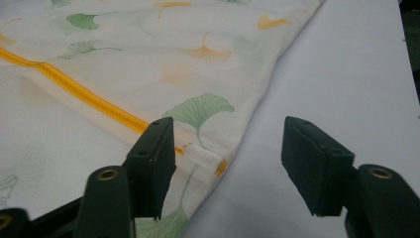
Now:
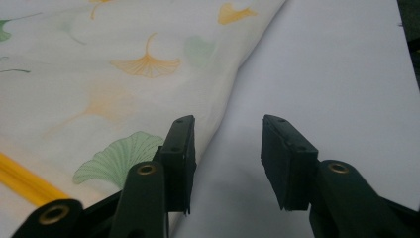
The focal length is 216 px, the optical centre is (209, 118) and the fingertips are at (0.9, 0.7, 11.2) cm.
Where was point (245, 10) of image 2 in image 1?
[280, 20]
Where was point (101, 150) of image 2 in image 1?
[178, 104]
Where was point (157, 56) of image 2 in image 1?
[213, 47]
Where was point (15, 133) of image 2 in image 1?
[114, 89]
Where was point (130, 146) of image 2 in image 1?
[201, 102]
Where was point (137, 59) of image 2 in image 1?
[196, 48]
